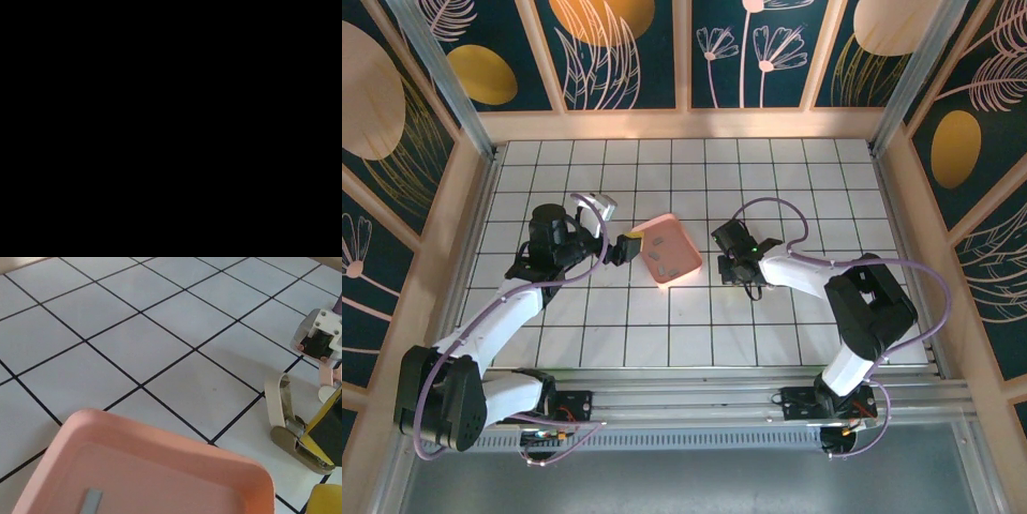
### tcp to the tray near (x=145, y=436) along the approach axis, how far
Around 0.189 metres forward.

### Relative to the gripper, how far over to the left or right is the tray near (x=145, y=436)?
Something like 0.007 metres right.

